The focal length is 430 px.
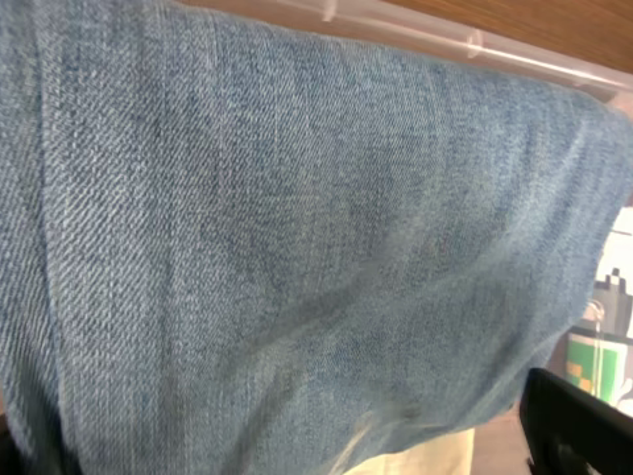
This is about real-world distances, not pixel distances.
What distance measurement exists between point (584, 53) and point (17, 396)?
1.397ft

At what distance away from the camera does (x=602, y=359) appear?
1.057ft

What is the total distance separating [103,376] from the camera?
0.075 metres

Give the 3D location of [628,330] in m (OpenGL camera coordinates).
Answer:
(0.241, -0.072, -0.324)

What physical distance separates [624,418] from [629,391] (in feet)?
1.091

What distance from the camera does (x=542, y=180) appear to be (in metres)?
0.126

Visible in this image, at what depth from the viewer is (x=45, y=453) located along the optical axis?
2.88 inches

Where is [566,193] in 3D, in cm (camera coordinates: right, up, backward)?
(8.0, 1.4, -13.5)

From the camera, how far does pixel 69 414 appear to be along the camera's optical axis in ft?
0.244

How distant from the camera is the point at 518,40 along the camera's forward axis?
32.0 centimetres

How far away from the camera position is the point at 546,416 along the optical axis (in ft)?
0.277

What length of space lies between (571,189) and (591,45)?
0.296 metres

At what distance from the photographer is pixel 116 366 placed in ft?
0.248

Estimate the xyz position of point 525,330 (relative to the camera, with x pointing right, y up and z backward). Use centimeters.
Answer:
(7.2, -3.2, -14.5)

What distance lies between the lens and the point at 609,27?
14.07 inches

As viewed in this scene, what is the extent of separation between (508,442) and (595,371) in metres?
0.087

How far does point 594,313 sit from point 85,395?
0.362m
